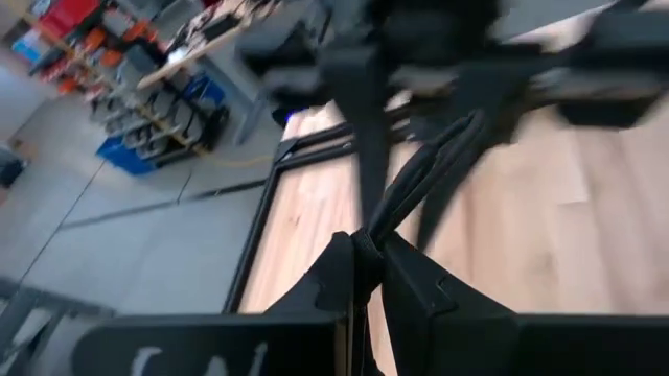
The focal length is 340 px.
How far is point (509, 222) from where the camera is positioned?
42.4 centimetres

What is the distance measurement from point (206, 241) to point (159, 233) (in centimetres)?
67.9

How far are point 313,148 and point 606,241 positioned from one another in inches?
20.64

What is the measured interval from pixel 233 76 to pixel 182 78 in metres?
0.753

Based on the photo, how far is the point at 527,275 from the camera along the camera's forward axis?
380 millimetres

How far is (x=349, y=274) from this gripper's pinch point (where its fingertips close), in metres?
0.035

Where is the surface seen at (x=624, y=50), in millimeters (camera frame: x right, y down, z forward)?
(103, -51, 120)

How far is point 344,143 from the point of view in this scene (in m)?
0.668

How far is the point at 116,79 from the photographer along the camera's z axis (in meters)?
2.477

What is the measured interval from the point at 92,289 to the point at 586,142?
341.7cm

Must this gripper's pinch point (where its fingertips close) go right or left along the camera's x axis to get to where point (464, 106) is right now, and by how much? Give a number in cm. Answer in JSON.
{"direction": "right", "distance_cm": 4.0}

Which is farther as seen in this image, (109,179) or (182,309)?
(109,179)

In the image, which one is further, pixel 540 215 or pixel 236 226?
pixel 236 226

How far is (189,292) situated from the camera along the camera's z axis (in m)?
2.111

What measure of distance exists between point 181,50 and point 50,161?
15.184ft

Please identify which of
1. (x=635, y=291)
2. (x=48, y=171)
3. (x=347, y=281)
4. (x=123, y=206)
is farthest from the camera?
(x=48, y=171)

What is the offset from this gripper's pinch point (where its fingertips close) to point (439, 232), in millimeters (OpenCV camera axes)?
(132, 38, 359)

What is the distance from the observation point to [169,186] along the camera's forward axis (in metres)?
3.147

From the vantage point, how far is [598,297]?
33.6 centimetres

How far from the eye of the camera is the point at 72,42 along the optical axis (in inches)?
93.01

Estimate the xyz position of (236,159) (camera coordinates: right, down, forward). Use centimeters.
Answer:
(-83.6, -26.4, 281.0)

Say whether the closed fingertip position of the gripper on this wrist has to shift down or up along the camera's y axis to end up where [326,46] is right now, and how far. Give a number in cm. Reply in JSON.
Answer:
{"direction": "up", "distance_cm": 8.3}

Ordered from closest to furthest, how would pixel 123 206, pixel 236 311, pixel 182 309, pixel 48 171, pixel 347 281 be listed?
pixel 347 281
pixel 236 311
pixel 182 309
pixel 123 206
pixel 48 171

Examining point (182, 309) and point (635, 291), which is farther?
point (182, 309)

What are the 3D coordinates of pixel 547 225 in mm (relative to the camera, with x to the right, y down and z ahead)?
(249, 41, 399)

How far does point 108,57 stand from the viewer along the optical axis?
2463 mm

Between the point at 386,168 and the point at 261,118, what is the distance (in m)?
2.990
